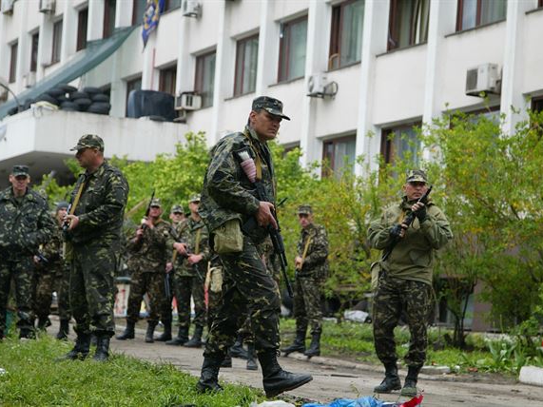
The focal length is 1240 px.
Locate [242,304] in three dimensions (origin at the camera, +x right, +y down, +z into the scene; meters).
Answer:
(-0.22, 0.78, 9.54)

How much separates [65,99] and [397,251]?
27.0 m

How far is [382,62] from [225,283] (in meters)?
18.8

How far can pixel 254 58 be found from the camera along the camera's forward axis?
33935 mm

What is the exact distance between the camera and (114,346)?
1724 centimetres

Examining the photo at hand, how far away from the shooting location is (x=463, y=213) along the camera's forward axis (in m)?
17.3

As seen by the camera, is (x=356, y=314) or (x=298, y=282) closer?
(x=298, y=282)

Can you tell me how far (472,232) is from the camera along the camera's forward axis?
17.1 m

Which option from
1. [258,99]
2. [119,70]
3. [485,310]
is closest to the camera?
[258,99]

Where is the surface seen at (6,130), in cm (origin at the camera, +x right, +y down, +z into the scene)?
(-824, -226, 3852)

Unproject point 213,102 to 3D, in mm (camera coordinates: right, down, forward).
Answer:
(-1642, -2866, 35147)

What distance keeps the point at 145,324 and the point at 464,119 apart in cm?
859

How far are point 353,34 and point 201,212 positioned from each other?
807 inches

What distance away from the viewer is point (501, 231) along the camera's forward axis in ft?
54.6

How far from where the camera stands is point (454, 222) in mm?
17374

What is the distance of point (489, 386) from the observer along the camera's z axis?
1426 cm

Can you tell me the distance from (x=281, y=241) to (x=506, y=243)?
24.8 ft

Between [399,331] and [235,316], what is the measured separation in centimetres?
1184

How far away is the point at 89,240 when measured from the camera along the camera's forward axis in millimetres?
12123

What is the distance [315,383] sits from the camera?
40.9ft

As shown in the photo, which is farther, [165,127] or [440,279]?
[165,127]

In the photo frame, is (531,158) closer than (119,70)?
Yes

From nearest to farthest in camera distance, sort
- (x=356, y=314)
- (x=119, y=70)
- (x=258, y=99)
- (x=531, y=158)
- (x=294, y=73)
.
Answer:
1. (x=258, y=99)
2. (x=531, y=158)
3. (x=356, y=314)
4. (x=294, y=73)
5. (x=119, y=70)
